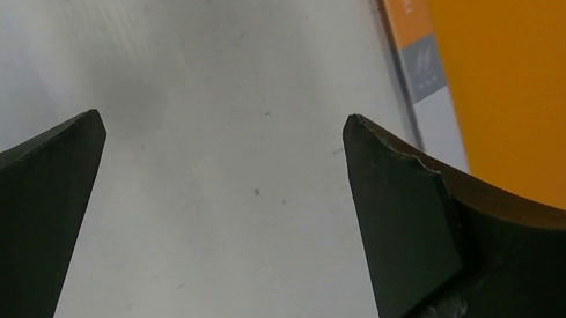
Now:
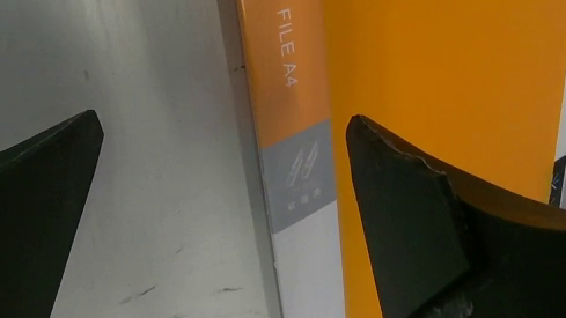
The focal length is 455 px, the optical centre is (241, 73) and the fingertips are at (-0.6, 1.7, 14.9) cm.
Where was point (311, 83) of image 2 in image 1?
[419, 11]
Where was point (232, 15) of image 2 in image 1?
out of view
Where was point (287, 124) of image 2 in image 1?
[410, 35]
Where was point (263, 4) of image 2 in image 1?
out of view
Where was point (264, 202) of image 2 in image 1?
[404, 83]
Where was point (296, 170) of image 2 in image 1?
[420, 63]
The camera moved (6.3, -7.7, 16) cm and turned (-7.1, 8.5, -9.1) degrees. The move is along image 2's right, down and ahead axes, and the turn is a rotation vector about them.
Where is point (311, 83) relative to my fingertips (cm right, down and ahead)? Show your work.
Match in image 1: (419, 11)
Lens distortion: small
Without the rotation = (419, 11) rotated by (7.1, -8.5, 9.1) degrees = (360, -20)
Parallax in y = -20 − 83 = -103 px
Pixels from centre = -20 − 73 = -93 px
Depth = (focal length × move down − pixels from centre × move ahead) / parallax = (455 × (-7.7) − (-93) × 16) / (-103) = (-3503.5 − (-1488)) / (-103) = -2015.5 / (-103) = 19.6 cm
Right of the camera = (x − centre x) × depth / focal length = (311 − 241) × 19.6 / 455 = 3.0 cm
Down from the camera = (y − centre y) × depth / focal length = (83 − 73) × 19.6 / 455 = 0.4 cm
Offset = (right, down, depth) − fingertips = (3.0, 0.4, 19.6) − (-0.6, 1.7, 14.9) = (3.6, -1.3, 4.7) cm
Between the fingers? no
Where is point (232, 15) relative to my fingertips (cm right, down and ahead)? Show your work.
Match in image 1: out of view, so can't triangulate
Depth by eye ≈ 17.2 cm
Right of the camera = (x − centre x) × depth / focal length = (232 − 241) × 17.2 / 455 = -0.3 cm
Down from the camera = (y − centre y) × depth / focal length = (15 − 73) × 17.2 / 455 = -2.2 cm
Offset = (right, down, depth) − fingertips = (-0.3, -2.2, 17.2) − (-0.6, 1.7, 14.9) = (0.3, -3.9, 2.3) cm
Between the fingers? no
